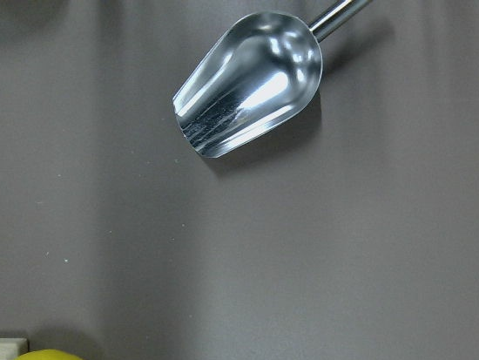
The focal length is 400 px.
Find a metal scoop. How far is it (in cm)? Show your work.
Location: (258, 78)
Endpoints: (234, 25), (309, 101)
Apparent span = √((309 − 234)² + (101 − 25)²) = 107 px
Physical span ≈ 9.3 cm
Distance from the camera = focal length × physical span / apparent span = 400 × 9.3 / 107 = 34.8 cm
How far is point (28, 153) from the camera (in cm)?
39.1
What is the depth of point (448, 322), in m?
0.378
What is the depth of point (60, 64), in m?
0.392
